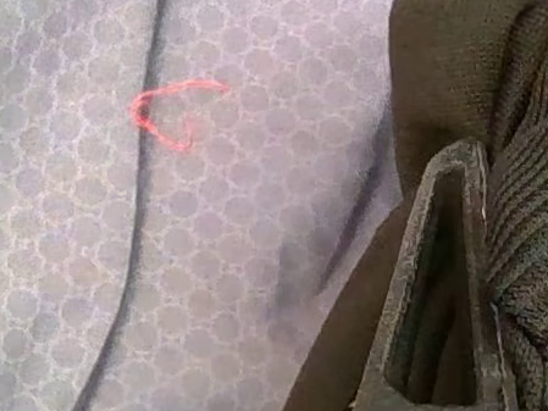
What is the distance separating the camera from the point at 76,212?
8.96 inches

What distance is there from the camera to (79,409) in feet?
0.721

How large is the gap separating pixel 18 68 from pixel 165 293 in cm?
7.5

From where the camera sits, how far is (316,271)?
225 mm

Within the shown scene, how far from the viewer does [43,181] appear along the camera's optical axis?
0.754ft

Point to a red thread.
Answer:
(140, 109)

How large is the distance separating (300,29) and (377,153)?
4.4 cm

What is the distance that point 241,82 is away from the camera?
235mm

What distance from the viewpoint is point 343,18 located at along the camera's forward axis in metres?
0.238

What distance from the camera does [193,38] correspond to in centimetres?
23.7

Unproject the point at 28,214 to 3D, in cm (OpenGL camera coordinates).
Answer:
(-6.4, -0.2, -22.9)

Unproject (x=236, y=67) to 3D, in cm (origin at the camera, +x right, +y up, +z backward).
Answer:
(-1.0, 4.0, -23.6)

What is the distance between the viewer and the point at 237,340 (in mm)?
221

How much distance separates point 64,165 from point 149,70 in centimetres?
3.5

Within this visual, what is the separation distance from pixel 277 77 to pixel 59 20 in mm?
62
